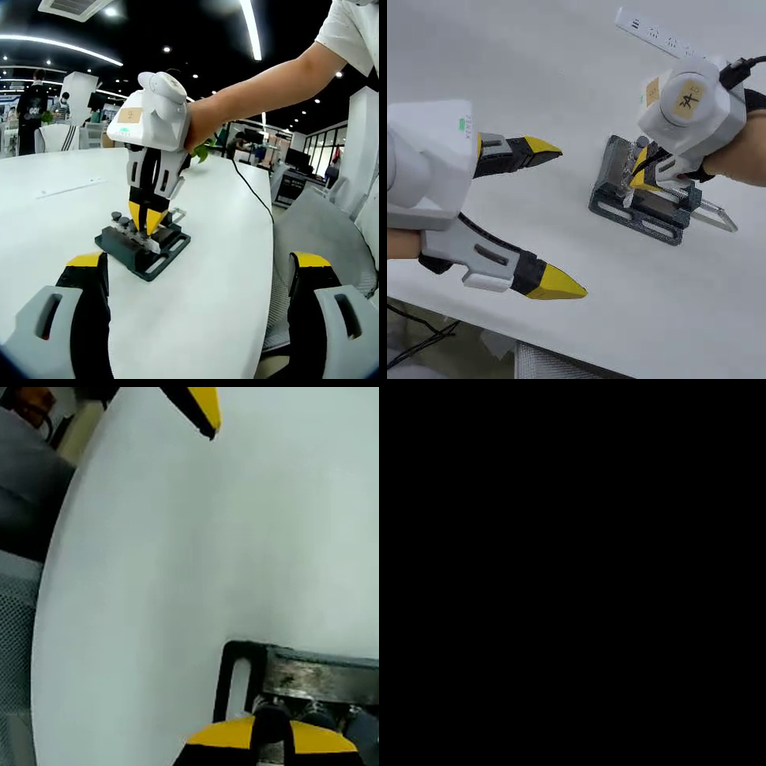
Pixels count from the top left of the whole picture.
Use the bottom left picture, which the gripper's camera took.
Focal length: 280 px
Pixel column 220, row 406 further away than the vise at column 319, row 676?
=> yep
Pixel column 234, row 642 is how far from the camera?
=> 18.1 centimeters
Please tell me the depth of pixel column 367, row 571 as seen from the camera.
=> 16.7 centimeters
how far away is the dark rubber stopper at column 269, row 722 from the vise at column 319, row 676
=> 3.9 centimeters
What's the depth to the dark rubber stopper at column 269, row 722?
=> 10.9 centimeters
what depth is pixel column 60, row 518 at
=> 25.1 centimeters
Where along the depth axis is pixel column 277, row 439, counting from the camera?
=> 20.4 centimeters
